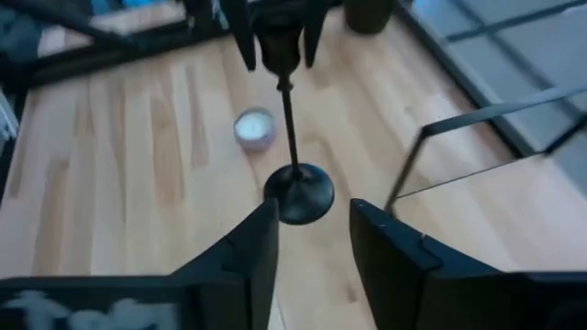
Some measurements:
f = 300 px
Report fingertip-to-matte black candlestick holder @ (298, 184) range. Report lengths in m. 0.149 m
Estimate how far the candle sits to the left or right of the gripper tips. Report lengths in m. Left 0.067 m
How far does the TCP still need to travel forward to reach the level of the candle? Report lengths in m. 0.330 m
